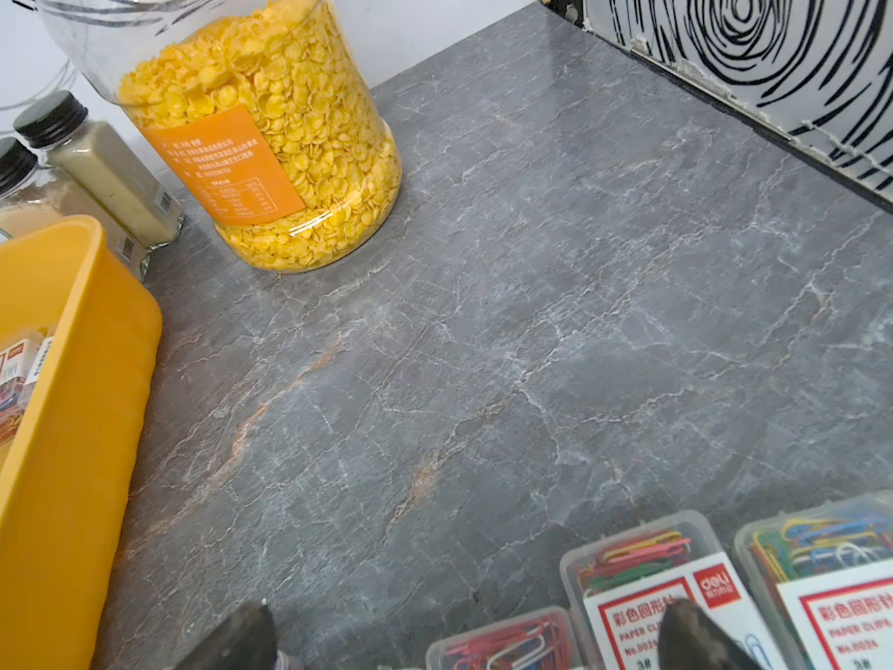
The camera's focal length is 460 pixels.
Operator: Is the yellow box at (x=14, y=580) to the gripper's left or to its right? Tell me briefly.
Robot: Left, I think.
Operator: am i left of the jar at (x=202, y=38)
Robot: nope
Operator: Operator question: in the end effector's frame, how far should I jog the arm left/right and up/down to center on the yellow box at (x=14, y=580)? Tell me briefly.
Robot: It's 170mm left and 58mm down in the gripper's frame.
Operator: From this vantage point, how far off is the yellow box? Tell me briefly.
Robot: The camera is 172mm from the yellow box.
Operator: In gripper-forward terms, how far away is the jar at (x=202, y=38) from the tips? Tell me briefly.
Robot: 194mm along the approach axis.
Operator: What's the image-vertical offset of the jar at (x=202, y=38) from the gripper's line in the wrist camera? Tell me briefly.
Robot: Approximately 117mm up.
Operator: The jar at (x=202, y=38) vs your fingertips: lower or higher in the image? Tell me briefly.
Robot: The jar at (x=202, y=38) is higher in the image.
